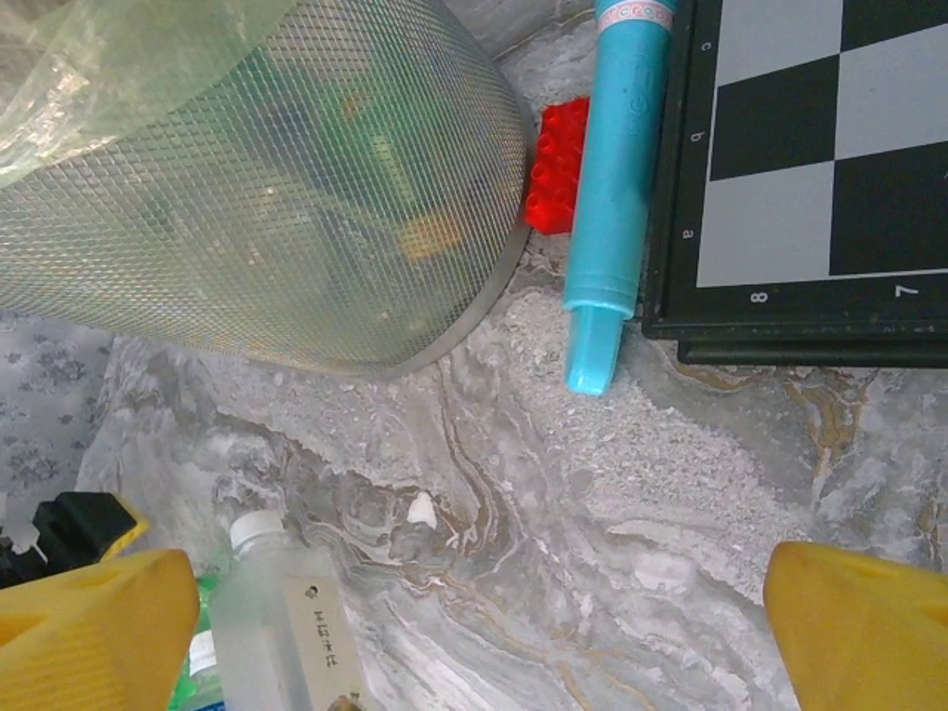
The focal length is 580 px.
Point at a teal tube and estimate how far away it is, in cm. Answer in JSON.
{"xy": [622, 178], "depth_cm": 24.7}
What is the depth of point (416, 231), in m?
0.256
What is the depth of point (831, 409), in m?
0.205
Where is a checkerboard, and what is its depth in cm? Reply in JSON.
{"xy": [815, 178], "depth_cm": 18.8}
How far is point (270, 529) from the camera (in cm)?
34.2
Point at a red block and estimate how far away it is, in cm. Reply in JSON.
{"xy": [559, 165], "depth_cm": 28.3}
